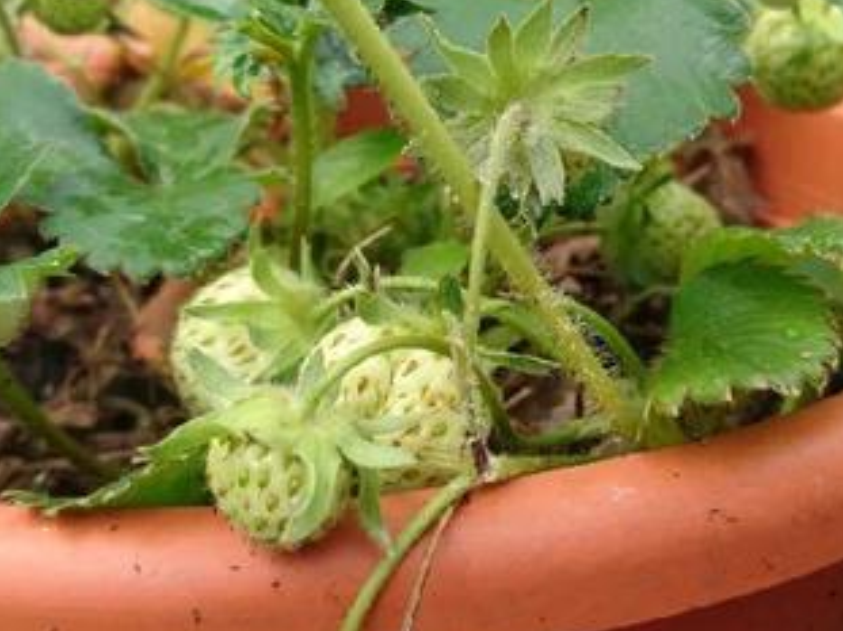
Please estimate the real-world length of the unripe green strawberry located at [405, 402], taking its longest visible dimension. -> Roughly 3.0 centimetres at its longest.
